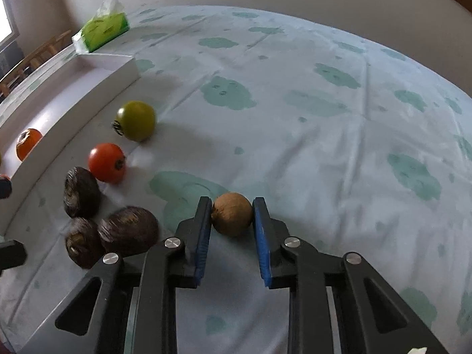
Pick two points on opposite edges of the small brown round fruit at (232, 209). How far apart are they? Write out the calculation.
True span ≈ 2.6 cm
Endpoints: (228, 237), (236, 192)
Span in the image = sqrt((236 - 228)^2 + (237 - 192)^2) = 46 px
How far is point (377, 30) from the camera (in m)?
0.415
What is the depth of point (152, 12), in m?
0.524
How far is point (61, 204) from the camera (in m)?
0.133
